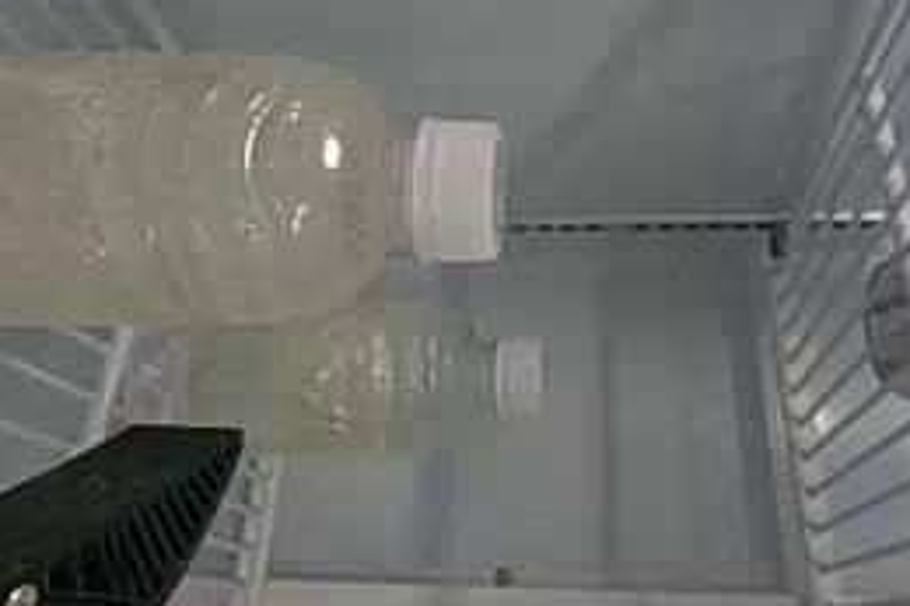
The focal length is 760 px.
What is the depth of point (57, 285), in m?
0.148
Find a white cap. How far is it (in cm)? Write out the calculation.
Pixel: (456, 187)
Edges: (456, 124), (456, 260)
Apparent size = 260 - 124 = 136 px
Actual size ≈ 2.9 cm
Distance = focal length · actual size / apparent size = 760 · 2.9 / 136 = 16.2 cm
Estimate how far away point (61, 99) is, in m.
0.147
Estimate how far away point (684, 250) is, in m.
0.463
